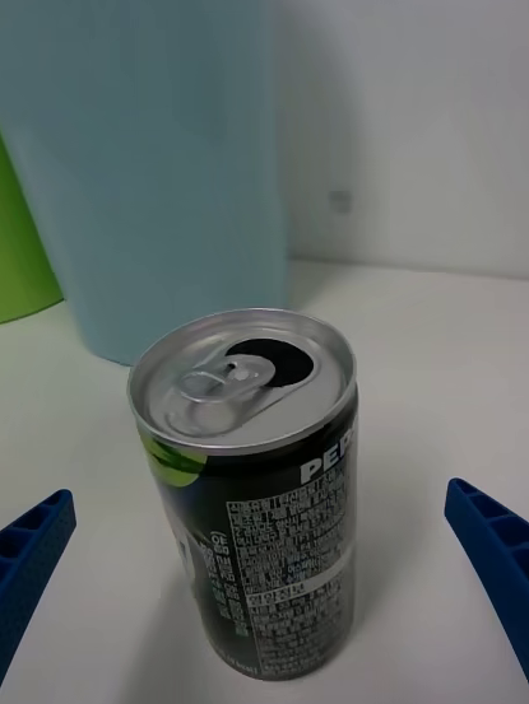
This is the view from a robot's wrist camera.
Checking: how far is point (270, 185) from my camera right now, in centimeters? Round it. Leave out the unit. 28
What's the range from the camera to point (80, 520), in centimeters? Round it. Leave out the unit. 21
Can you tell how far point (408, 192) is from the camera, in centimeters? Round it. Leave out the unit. 35
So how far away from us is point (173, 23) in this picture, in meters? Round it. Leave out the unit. 0.21
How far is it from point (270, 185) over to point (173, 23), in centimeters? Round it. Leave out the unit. 10
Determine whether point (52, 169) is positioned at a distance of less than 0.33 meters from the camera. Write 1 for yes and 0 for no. 1
